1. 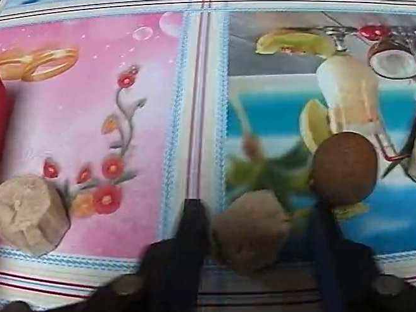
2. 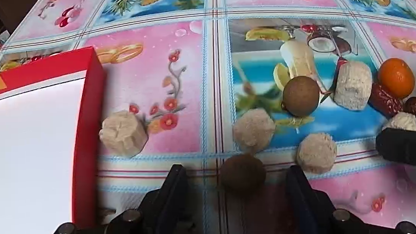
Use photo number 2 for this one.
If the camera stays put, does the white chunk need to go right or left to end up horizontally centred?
left
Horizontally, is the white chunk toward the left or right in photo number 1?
left
